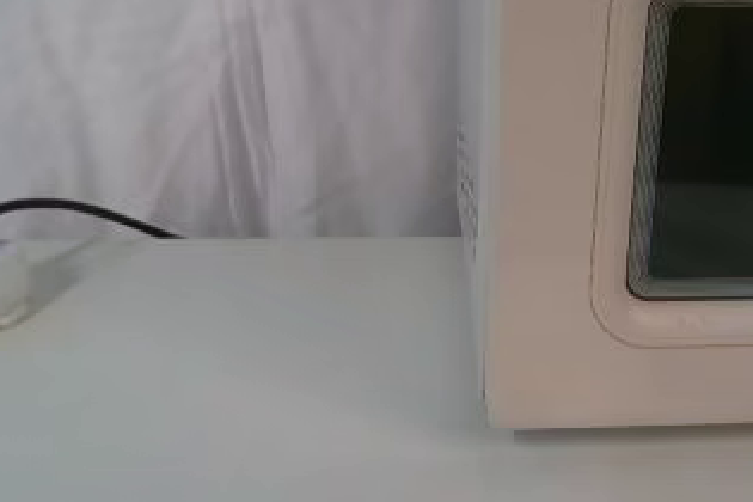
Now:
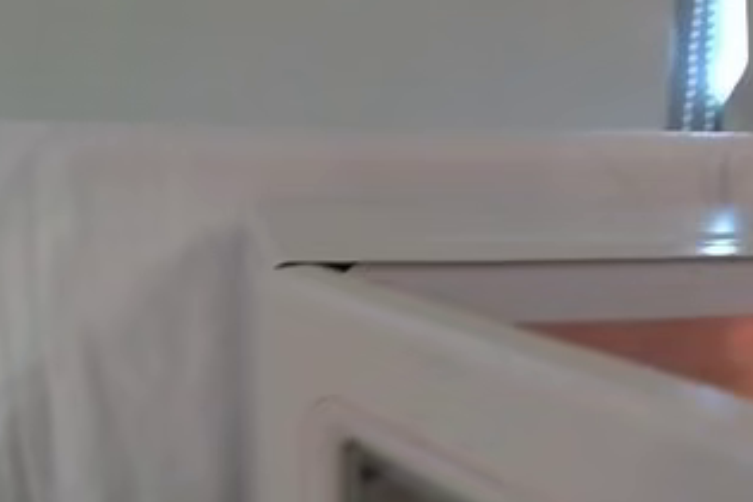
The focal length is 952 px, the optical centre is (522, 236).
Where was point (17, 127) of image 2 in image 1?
out of view
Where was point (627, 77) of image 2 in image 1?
out of view
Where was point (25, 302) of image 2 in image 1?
out of view
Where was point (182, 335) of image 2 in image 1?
out of view
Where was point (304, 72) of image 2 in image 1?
out of view
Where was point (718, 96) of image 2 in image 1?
out of view
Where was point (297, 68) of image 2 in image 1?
out of view
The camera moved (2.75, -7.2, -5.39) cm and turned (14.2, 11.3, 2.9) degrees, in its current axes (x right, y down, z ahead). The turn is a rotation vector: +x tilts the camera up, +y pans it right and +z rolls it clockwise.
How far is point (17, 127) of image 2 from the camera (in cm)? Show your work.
Same point in image 1: out of view, so can't triangulate
Estimated depth ≈ 64.8 cm
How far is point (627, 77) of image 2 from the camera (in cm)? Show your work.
Same point in image 1: out of view, so can't triangulate
Estimated depth ≈ 103.5 cm
